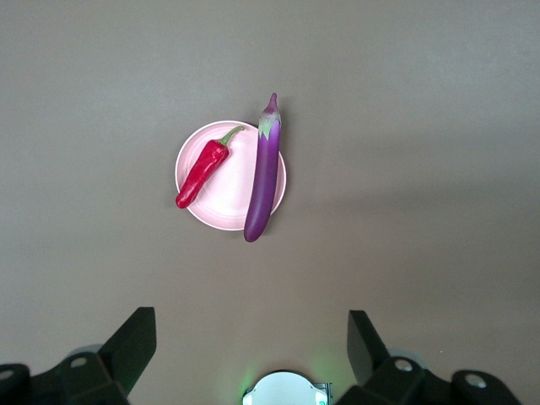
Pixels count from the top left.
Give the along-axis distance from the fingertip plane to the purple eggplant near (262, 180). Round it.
0.38 metres.
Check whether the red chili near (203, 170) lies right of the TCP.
No.
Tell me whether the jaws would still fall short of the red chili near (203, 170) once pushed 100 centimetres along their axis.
No.
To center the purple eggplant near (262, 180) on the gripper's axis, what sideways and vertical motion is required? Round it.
0.01 metres to the left and 0.07 metres up.
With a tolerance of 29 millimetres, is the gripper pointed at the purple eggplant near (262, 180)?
No.
